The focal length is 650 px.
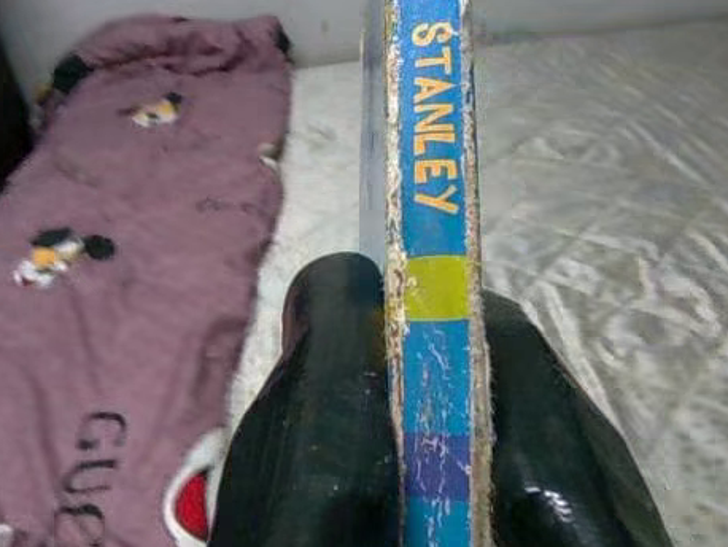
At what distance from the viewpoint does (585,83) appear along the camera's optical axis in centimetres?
114.1

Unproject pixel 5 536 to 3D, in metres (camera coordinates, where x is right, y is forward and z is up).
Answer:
(-0.216, 0.390, -0.158)

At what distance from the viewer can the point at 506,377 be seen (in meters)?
0.071

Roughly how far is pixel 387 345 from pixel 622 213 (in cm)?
78.2

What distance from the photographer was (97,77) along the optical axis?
4.183ft

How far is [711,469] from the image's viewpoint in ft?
1.588

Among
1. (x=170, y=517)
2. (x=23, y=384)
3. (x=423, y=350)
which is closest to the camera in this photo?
(x=423, y=350)

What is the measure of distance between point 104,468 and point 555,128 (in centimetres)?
79.9

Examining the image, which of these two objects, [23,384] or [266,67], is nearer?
[23,384]

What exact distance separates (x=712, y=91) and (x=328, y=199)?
0.683 metres

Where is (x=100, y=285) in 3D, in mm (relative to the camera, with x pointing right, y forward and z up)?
(-299, 731, -13)

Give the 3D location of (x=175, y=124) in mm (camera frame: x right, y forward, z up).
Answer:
(-324, 1100, 256)

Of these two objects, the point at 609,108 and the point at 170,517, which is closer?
the point at 170,517

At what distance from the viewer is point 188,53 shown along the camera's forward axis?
127.7cm

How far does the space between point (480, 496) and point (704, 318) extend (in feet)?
2.105

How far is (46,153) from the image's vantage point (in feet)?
3.443

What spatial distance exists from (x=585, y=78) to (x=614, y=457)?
1220 mm

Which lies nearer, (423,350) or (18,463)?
(423,350)

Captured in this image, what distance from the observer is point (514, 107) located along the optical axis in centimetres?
108.2

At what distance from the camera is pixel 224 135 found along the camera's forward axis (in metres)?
1.030

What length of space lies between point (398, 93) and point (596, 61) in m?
1.296

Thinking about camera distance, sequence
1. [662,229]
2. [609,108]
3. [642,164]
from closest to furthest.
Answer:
[662,229] < [642,164] < [609,108]

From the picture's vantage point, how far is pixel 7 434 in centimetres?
55.0
